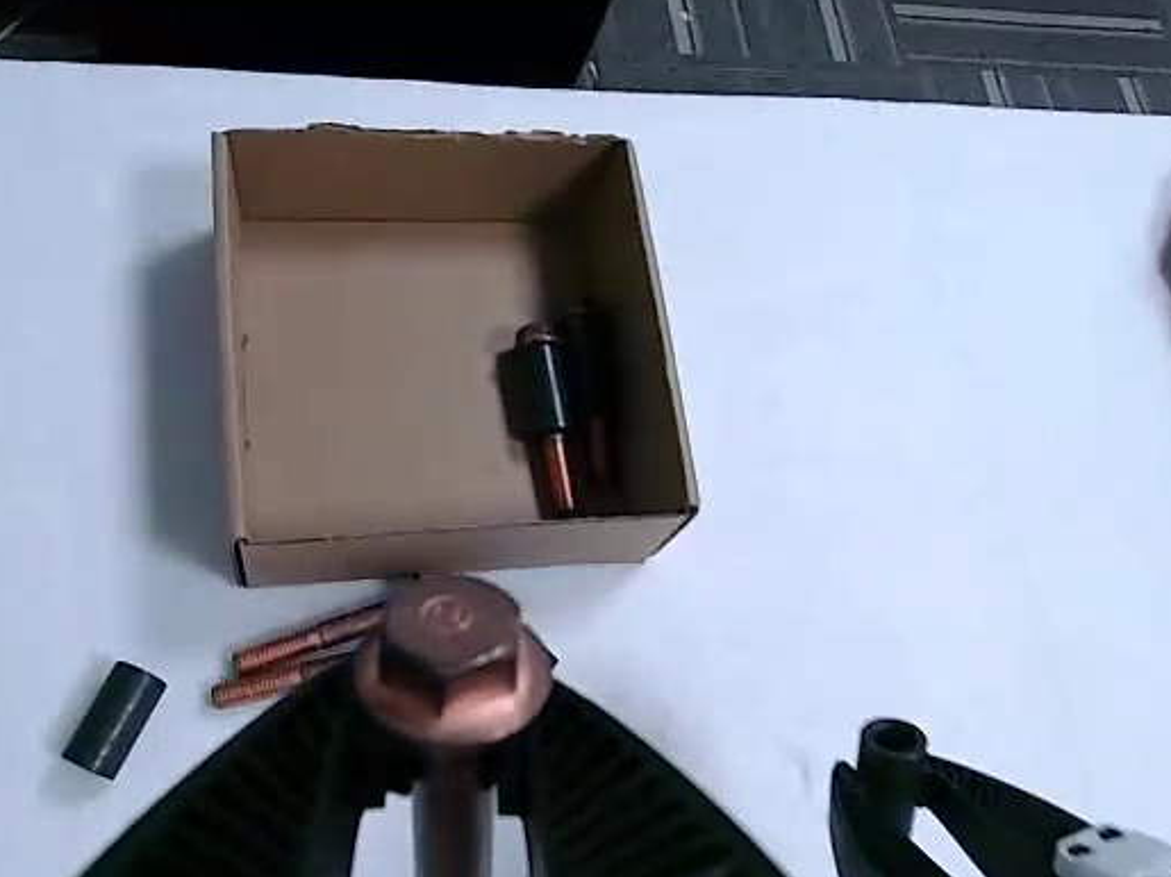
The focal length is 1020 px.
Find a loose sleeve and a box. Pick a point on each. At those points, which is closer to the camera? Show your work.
Loose sleeve: pixel (117, 721), depth ≈ 32.4 cm
Box: pixel (453, 332), depth ≈ 41.2 cm
Comparison: 32.4 < 41.2
Closer to the camera: loose sleeve
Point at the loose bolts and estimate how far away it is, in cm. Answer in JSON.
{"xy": [283, 650], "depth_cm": 35.3}
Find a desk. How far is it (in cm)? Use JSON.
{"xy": [951, 446], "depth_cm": 43.5}
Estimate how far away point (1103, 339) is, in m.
0.469
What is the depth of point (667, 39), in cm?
145.7
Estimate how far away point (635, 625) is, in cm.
38.2
